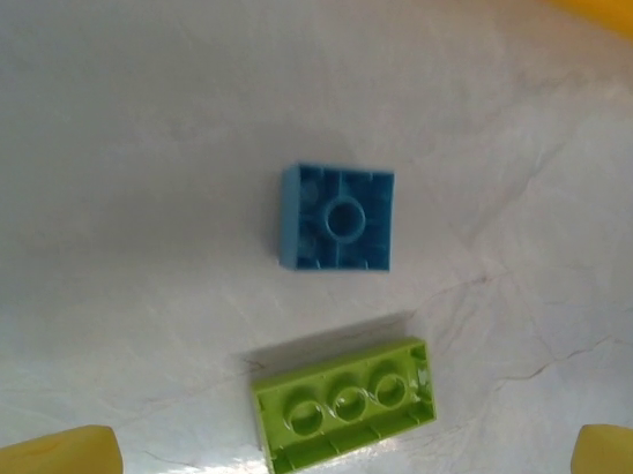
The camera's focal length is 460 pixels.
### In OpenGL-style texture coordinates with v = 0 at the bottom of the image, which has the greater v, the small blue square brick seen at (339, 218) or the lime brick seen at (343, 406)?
the small blue square brick

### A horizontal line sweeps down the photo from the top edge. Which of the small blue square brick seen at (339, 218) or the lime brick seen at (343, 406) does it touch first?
the small blue square brick

